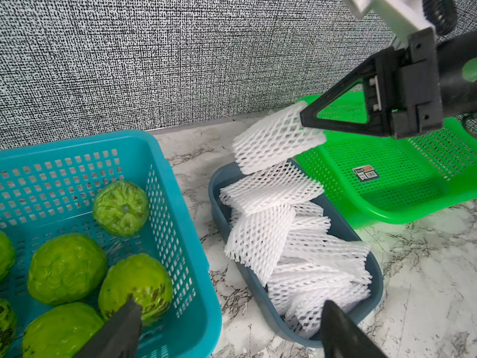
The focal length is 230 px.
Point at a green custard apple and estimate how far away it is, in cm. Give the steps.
Position in the image: (137, 278)
Edges: (103, 283), (172, 295)
Apparent size = √((172 − 103)² + (295 − 283)²) = 70 px
Real size ≈ 7.0 cm
Distance from the camera = focal length × real size / apparent size = 230 × 7.0 / 70 = 23.0 cm
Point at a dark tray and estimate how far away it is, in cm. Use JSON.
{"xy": [228, 174], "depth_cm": 35.6}
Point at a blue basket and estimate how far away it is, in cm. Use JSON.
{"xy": [26, 191], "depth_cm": 28.3}
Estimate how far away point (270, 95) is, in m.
0.58
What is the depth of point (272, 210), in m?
0.30
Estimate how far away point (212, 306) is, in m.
0.20
